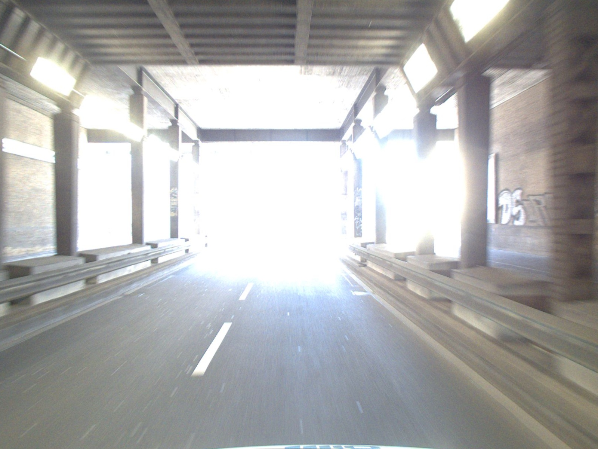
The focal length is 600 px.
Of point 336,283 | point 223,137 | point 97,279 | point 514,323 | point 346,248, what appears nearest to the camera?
point 514,323

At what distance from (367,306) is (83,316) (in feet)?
16.8

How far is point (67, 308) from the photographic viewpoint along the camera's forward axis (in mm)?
10364

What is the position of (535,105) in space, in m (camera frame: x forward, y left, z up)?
(22.13, -8.68, 4.15)

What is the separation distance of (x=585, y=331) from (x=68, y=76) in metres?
10.2

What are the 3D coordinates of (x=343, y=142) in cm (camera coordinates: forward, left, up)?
(3196, -237, 412)

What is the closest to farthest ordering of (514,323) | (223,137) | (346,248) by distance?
(514,323) < (346,248) < (223,137)

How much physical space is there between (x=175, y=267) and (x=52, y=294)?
946 cm

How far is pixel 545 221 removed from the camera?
21.4m

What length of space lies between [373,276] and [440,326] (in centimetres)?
710

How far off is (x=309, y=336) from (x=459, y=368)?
2.42 m

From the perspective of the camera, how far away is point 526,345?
6.69m

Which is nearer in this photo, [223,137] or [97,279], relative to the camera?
[97,279]

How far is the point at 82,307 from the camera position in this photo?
36.4 ft

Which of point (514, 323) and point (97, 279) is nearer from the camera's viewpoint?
point (514, 323)

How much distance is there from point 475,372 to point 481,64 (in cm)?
505

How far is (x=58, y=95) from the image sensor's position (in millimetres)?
12061

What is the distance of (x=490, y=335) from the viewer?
7.31 m

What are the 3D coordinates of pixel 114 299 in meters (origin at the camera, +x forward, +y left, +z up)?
(12.90, 3.95, -1.52)

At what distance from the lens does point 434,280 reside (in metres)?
10.2

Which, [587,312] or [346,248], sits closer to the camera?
[587,312]

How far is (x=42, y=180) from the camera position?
26.4 metres

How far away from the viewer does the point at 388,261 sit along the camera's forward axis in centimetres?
1442
